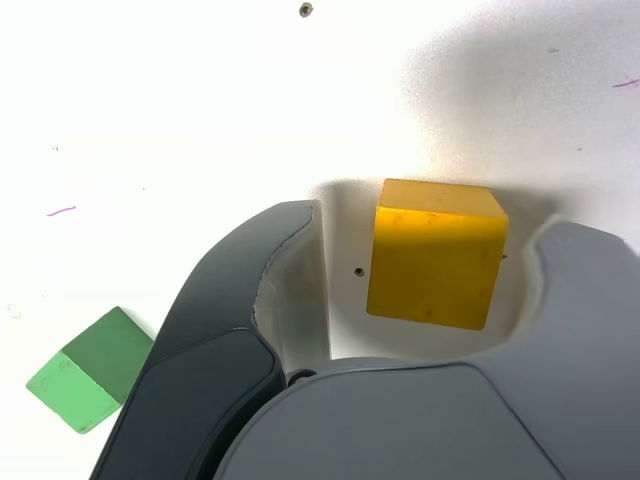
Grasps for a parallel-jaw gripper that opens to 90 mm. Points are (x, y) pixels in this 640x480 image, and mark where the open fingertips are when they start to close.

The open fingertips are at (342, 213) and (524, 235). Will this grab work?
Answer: Yes

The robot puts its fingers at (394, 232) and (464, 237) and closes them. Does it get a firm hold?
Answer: No

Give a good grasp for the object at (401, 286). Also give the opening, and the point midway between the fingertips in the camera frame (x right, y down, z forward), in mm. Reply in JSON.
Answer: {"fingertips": [[348, 232], [513, 247]], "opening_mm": 64, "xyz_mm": [44, 0, 155]}

